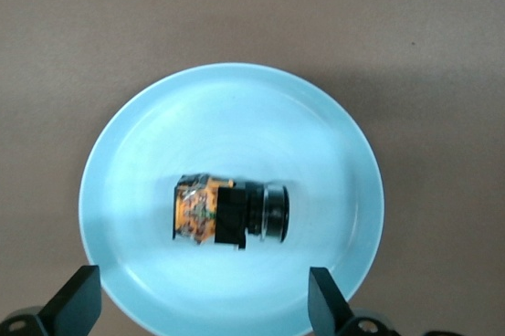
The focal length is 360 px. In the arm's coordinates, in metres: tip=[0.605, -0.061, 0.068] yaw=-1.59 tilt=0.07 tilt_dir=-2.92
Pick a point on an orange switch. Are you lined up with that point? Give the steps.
Orange switch: pixel (228, 214)
Going straight down, the gripper lands at: (207, 247)
Offset right in the image ≈ 0.013 m
Offset up in the image ≈ 0.021 m
Image right, in the arm's axes = (cos(yaw), sin(yaw)) = (cos(-1.59), sin(-1.59)) = (-0.019, -1.000)
Image up, in the arm's axes = (-sin(yaw), cos(yaw)) = (1.000, -0.019)
Move = offset right × image right + offset up × image up = 0.013 × (-0.019, -1.000) + 0.021 × (1.000, -0.019) = (0.021, -0.013) m
New position = tip + move = (0.605, -0.061) + (0.021, -0.013) = (0.626, -0.074) m
Length of the move = √(0.021² + (-0.013)²) = 0.025 m
Lined up (within 0.02 m)? 0.025 ≥ 0.02, so no
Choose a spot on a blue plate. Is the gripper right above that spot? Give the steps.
Blue plate: pixel (297, 121)
Going straight down, the gripper lands at: (207, 247)
Offset right in the image ≈ 0.057 m
Offset up in the image ≈ 0.071 m
Image right, in the arm's axes = (cos(yaw), sin(yaw)) = (cos(-1.59), sin(-1.59)) = (-0.019, -1.000)
Image up, in the arm's axes = (-sin(yaw), cos(yaw)) = (1.000, -0.019)
Move = offset right × image right + offset up × image up = 0.057 × (-0.019, -1.000) + 0.071 × (1.000, -0.019) = (0.070, -0.058) m
New position = tip + move = (0.605, -0.061) + (0.070, -0.058) = (0.675, -0.119) m
Length of the move = √(0.070² + (-0.058)²) = 0.091 m
Lined up (within 0.02 m)? 0.091 ≥ 0.02, so no
